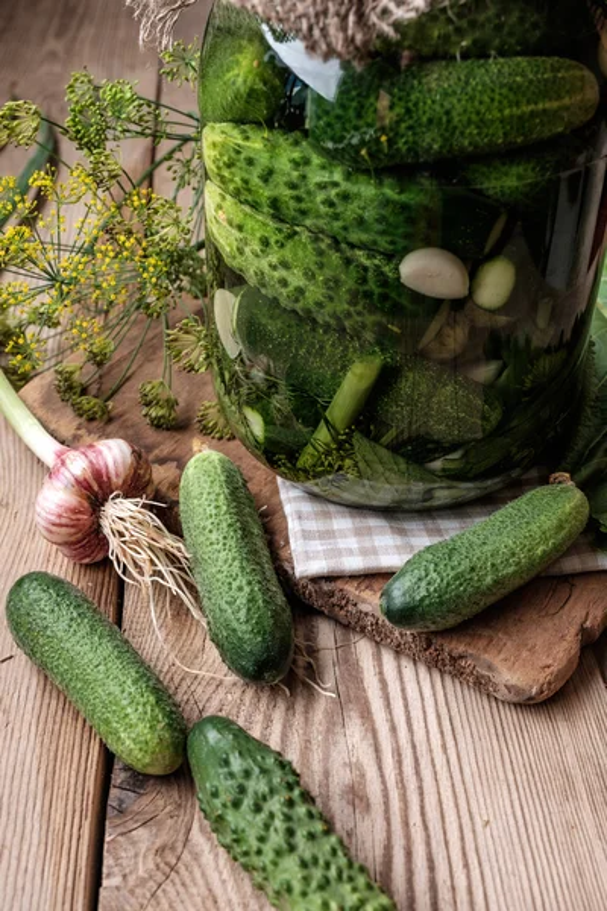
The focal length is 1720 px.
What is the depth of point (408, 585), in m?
0.651
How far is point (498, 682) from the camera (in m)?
0.653
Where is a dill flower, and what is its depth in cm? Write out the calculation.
Position in the image: (188, 345)
Edge pixels: (184, 319), (194, 372)
Size in the image = sqrt((194 - 184)^2 + (372 - 319)^2) = 54 px
Physical size ≈ 2.5 cm
Distance from the camera = focal length * physical size / size in the image = 1720 * 2.5 / 54 = 79.6 cm
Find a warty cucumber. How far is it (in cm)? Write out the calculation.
Position in the image: (343, 193)
Edge pixels: (204, 154), (489, 236)
Size in the image = sqrt((489 - 204)^2 + (236 - 154)^2) = 297 px
Physical size ≈ 10.6 cm
Distance from the camera = focal length * physical size / size in the image = 1720 * 10.6 / 297 = 61.4 cm
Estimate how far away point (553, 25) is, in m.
0.590
